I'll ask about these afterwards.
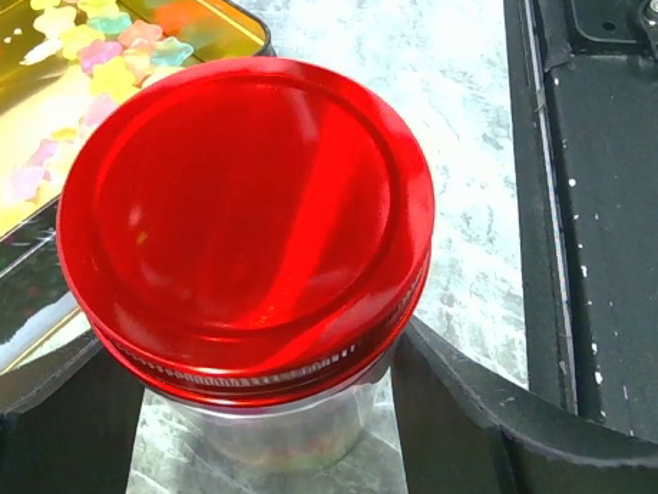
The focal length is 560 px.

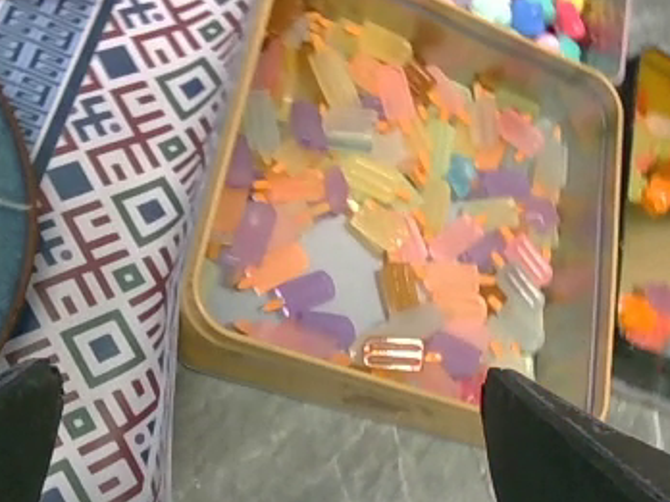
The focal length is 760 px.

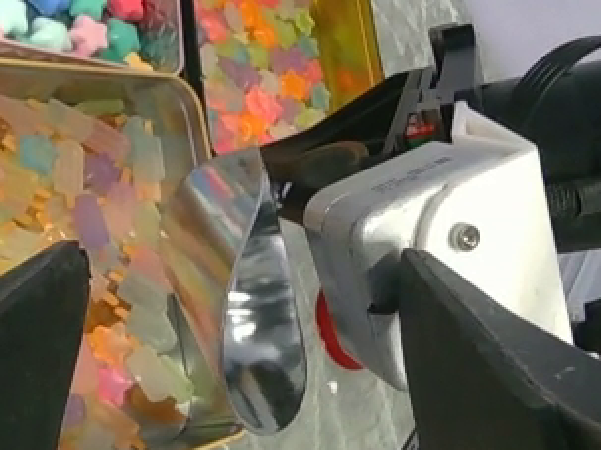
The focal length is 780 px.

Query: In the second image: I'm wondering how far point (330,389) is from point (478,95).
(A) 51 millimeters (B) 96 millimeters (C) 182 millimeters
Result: C
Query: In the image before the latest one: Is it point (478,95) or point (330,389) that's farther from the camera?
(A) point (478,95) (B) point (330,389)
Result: A
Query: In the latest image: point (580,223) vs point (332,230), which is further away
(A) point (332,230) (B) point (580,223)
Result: B
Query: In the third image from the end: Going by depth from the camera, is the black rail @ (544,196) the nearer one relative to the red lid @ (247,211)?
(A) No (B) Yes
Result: A
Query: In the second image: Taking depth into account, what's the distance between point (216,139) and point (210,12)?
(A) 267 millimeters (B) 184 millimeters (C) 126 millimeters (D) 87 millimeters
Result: D
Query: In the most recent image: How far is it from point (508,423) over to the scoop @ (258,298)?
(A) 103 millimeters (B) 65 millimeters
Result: A
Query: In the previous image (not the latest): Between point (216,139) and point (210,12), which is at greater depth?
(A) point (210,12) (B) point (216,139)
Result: A
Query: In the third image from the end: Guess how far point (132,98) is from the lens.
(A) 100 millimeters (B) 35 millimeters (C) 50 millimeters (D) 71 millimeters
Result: A
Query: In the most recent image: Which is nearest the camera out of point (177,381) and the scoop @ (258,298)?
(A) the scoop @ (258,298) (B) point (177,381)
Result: A
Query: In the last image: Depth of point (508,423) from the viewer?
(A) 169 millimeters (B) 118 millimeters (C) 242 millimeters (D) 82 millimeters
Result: D
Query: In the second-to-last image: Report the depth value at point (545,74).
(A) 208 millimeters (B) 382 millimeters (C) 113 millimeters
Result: B
